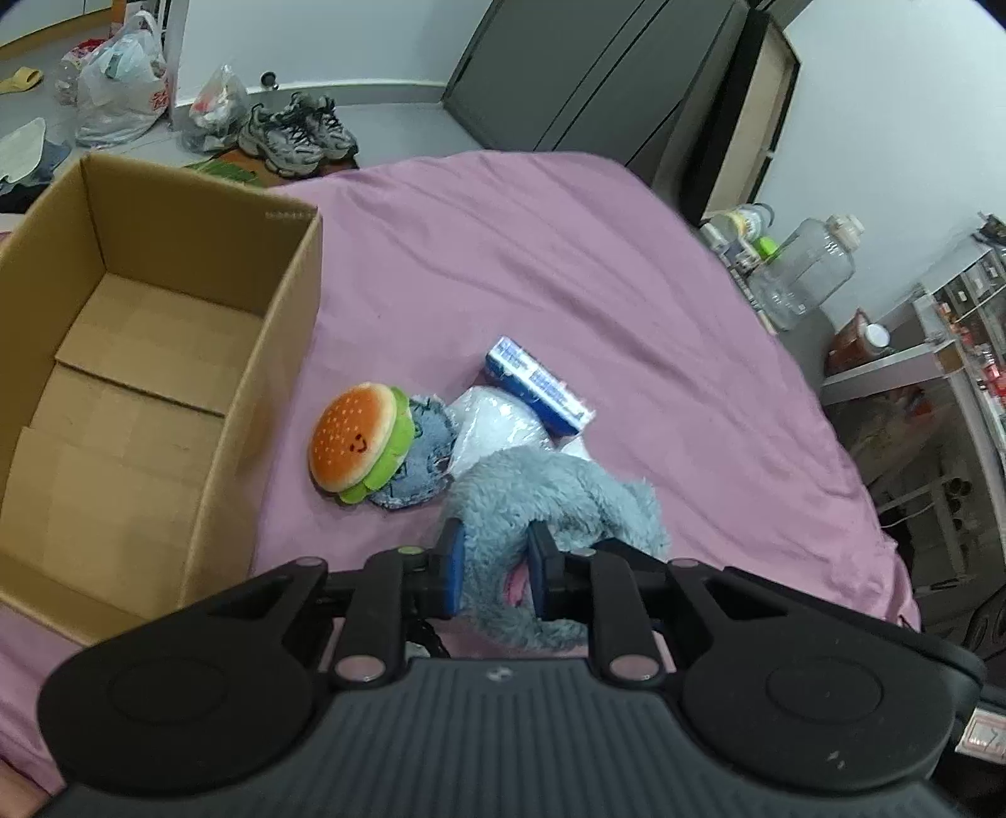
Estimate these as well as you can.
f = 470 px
the blue tissue pack @ x=511, y=367 / the pink bedsheet @ x=557, y=253 distance (meters): 0.171
width of the blue tissue pack @ x=511, y=367 in scene (meters): 0.022
the blue tissue pack @ x=511, y=367 tip-to-tip length (meters): 0.068
farther from lens, the cardboard box @ x=158, y=296 or the pink bedsheet @ x=557, y=253: pink bedsheet
line length the cardboard box @ x=158, y=296 to the burger plush @ x=364, y=433 (meters): 0.162
